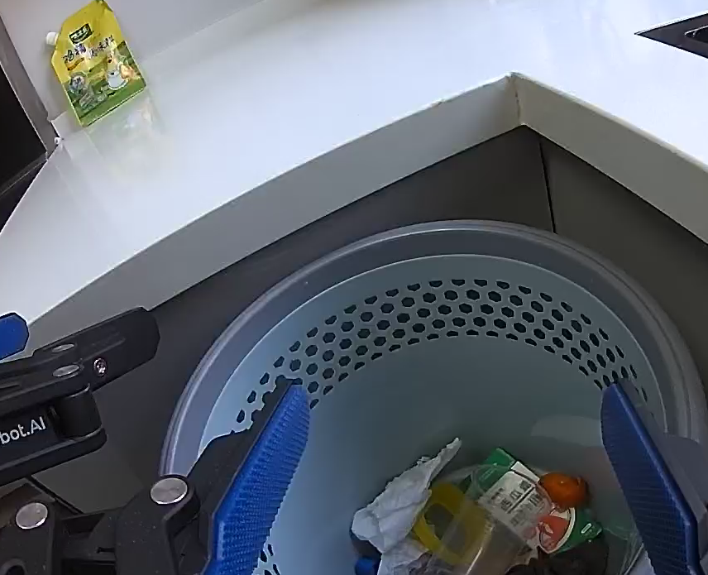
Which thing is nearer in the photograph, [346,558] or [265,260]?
[265,260]

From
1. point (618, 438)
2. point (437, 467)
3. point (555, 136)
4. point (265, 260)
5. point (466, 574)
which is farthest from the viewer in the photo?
point (437, 467)

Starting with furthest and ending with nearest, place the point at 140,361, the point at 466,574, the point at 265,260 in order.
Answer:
the point at 466,574, the point at 265,260, the point at 140,361

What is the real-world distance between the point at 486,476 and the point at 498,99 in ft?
1.01

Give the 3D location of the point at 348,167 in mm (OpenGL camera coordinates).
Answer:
(-4, 67, -283)

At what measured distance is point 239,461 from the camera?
0.288ft

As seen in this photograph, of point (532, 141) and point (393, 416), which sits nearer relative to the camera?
point (532, 141)

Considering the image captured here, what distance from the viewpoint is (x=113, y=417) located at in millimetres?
334

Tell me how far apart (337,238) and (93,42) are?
2.096ft

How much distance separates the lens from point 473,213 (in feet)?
1.10

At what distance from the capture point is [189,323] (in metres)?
0.32

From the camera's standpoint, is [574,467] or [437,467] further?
[437,467]

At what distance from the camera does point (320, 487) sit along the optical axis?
0.36 m

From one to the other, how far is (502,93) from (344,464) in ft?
0.95

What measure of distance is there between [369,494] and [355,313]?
17.1 cm

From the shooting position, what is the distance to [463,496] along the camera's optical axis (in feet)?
1.31

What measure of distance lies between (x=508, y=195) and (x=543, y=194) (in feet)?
0.10

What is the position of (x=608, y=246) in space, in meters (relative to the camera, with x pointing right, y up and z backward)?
(0.161, 0.026, -0.296)

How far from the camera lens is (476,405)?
38.4 cm

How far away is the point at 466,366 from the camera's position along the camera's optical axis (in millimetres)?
360

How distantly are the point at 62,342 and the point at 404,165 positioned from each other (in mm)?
214

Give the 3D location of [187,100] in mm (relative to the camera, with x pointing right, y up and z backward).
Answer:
(-190, 199, -512)

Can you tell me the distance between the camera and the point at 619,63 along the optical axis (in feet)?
0.79
